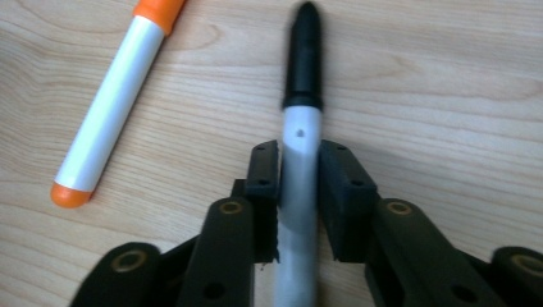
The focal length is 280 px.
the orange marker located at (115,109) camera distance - 12.0 cm
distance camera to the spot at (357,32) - 12.1 cm
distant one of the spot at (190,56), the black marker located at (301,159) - the spot at (190,56)
